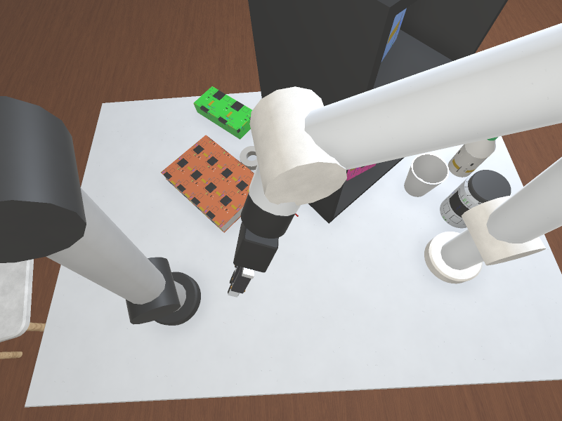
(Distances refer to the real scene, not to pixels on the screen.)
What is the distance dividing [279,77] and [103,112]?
2.361 ft

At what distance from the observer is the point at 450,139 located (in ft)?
0.78

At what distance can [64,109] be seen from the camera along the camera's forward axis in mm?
2032

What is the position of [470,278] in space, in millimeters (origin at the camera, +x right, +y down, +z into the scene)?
(411, 147, 641)

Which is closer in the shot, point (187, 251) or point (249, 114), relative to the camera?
point (187, 251)

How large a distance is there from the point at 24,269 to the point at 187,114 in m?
0.86

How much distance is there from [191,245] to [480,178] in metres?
0.67

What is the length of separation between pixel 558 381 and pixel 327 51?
1721mm

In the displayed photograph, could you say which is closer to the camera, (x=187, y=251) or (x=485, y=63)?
(x=485, y=63)

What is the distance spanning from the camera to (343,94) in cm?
38.4

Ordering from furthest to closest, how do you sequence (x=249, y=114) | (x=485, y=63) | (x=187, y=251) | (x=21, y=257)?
(x=249, y=114)
(x=187, y=251)
(x=21, y=257)
(x=485, y=63)

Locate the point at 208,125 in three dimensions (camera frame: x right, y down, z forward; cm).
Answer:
(-21.9, -25.5, 88.9)

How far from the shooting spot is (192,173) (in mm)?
781

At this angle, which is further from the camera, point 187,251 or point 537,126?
point 187,251

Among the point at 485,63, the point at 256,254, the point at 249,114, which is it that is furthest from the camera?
the point at 249,114

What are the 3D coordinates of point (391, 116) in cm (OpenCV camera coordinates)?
(9.1, -7.8, 24.3)

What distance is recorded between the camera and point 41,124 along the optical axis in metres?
0.23

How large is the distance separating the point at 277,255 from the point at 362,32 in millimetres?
516

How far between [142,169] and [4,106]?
0.65 m

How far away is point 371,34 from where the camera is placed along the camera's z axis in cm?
29.3

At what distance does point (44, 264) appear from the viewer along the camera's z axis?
158.2cm

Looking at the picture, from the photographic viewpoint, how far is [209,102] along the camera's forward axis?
0.87 m

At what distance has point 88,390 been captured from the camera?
61.8cm
